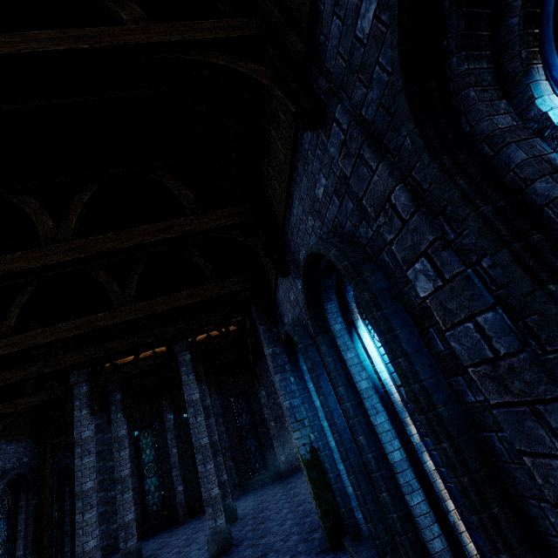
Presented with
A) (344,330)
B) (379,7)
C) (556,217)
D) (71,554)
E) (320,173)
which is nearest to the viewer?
(556,217)

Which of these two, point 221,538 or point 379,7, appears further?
point 221,538

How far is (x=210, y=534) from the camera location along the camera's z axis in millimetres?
9211

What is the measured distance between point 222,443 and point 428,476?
1673 centimetres

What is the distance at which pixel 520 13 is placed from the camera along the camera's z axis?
4.39 feet

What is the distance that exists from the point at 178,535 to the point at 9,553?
6.22 m

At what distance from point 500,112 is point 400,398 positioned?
10.5ft

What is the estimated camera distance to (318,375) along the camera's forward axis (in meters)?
4.94

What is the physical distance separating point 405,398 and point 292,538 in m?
7.75

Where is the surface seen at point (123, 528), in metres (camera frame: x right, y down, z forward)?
(-6.32, 10.15, 11.34)

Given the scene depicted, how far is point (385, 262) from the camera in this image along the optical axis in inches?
94.3

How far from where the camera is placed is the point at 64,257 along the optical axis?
16.1ft

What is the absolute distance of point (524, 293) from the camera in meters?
1.10

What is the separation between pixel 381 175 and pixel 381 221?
0.34 m

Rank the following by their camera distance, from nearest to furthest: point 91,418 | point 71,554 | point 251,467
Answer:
point 91,418 < point 71,554 < point 251,467

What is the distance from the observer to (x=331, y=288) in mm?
3918

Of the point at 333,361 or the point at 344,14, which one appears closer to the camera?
the point at 344,14

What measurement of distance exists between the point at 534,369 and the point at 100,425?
71.1 ft

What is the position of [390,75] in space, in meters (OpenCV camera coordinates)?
(0.72, -1.32, 1.82)

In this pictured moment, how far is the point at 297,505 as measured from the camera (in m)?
10.8

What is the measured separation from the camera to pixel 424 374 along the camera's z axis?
209cm

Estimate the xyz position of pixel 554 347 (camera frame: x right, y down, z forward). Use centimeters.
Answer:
(129, 32, 130)
